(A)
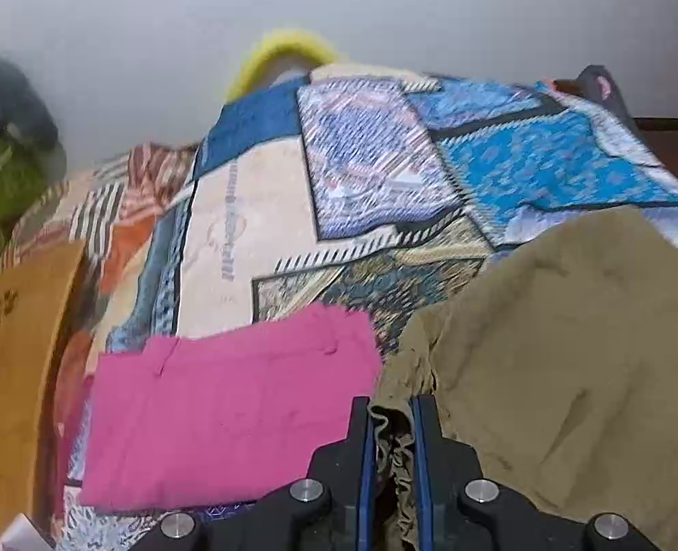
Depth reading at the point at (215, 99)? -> ~131.9 centimetres.
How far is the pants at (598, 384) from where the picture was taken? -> ~14.2 centimetres.
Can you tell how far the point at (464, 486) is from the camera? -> ~7.1 centimetres.
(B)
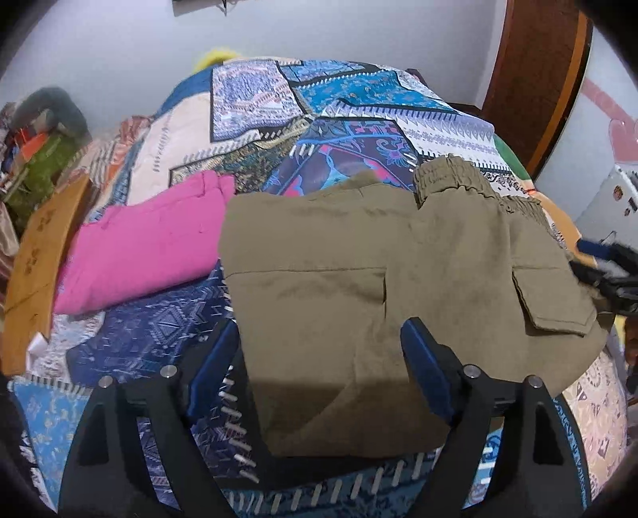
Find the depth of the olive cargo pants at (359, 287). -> ~12.7 centimetres.
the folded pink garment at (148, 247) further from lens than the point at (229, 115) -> No.
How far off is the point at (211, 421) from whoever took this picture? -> ~11.0 centimetres.
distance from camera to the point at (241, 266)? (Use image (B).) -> ~13.4 centimetres.
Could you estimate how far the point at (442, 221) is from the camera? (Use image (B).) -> ~14.6 centimetres.
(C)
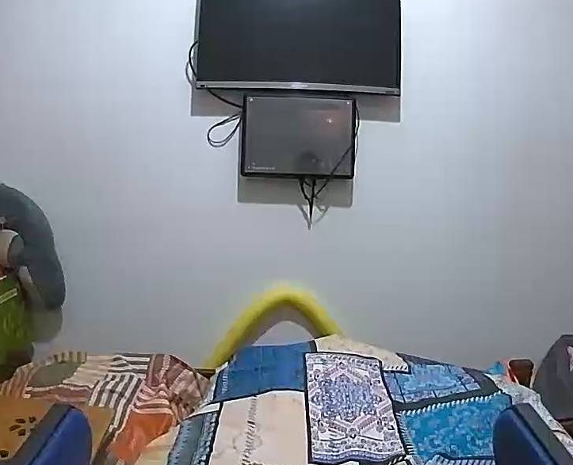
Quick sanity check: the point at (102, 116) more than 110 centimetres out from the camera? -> Yes.
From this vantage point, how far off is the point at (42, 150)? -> ~170.9 centimetres.
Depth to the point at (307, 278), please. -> ~180.1 centimetres.
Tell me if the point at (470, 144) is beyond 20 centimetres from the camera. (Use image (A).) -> Yes.
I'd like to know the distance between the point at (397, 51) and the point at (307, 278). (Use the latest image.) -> ~89.9 centimetres.
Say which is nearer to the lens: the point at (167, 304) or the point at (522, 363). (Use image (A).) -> The point at (522, 363).
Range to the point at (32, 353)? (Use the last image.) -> ~175.5 centimetres.
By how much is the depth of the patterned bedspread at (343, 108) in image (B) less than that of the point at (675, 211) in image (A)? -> 6.8 centimetres.
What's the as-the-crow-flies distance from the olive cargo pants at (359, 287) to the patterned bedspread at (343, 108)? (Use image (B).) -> ~24.5 centimetres.
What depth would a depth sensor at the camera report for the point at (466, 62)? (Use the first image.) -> ~135.7 centimetres.
